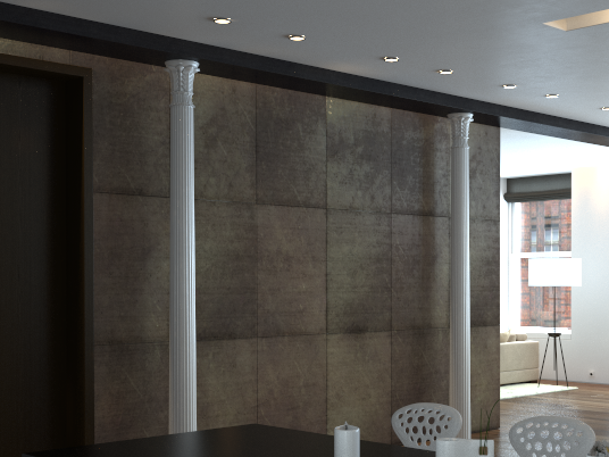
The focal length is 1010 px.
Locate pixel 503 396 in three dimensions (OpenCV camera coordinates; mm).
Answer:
(2434, 2044, 12089)

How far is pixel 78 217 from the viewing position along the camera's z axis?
6.70m

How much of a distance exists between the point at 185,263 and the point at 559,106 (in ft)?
13.2

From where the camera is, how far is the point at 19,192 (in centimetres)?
663

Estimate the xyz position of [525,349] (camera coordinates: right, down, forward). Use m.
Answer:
(3.03, 1.66, 13.61)

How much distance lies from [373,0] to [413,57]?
146 cm

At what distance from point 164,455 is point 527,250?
1178 centimetres

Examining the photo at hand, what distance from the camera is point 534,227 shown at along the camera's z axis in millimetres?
15004

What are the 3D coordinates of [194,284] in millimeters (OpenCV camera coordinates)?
(-739, 383, 6868)

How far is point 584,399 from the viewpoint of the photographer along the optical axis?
38.8 ft

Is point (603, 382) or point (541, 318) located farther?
point (541, 318)

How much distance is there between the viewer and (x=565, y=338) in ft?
46.2

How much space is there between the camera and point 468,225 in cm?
884

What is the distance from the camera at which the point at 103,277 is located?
6.74 metres

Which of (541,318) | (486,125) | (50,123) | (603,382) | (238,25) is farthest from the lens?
(541,318)

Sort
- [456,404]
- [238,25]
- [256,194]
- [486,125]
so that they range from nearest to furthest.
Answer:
1. [238,25]
2. [256,194]
3. [456,404]
4. [486,125]

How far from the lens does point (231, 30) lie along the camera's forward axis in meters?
6.45

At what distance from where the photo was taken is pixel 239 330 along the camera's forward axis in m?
7.46

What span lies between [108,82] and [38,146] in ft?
2.04

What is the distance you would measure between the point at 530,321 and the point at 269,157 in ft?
27.3

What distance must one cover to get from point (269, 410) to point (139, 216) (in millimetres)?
1828

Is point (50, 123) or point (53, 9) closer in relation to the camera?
point (53, 9)
